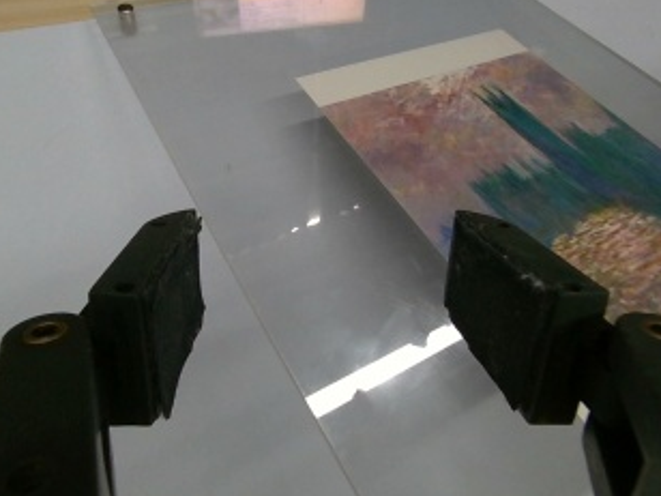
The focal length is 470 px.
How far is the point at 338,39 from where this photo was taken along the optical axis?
0.264m

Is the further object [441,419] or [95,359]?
[441,419]

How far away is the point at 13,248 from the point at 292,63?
0.162 metres

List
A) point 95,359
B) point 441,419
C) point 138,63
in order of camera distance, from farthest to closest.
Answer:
1. point 138,63
2. point 441,419
3. point 95,359

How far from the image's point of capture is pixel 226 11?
254 millimetres

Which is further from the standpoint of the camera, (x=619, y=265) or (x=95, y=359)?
(x=619, y=265)

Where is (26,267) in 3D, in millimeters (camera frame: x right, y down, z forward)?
(-115, 7, 167)

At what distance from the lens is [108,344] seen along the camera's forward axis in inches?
2.77

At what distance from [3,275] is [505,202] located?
19.1 cm

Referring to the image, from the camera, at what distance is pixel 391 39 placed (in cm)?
27.5

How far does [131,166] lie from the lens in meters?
0.197

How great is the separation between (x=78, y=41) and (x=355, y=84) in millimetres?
138

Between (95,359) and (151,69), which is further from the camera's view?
(151,69)

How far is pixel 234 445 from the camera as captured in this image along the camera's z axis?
161 mm

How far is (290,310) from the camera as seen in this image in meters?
0.188

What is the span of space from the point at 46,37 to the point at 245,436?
0.208m

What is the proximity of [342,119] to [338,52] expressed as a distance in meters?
0.082

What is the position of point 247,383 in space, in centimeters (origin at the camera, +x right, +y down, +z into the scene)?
(-3.1, 5.0, 17.1)

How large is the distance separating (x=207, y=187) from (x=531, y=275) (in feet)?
0.505

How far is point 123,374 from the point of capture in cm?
7.2

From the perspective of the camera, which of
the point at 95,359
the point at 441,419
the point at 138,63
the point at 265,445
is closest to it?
the point at 95,359

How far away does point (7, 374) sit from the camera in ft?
0.190

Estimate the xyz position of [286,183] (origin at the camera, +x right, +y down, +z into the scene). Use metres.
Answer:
(-0.021, -0.030, 0.214)
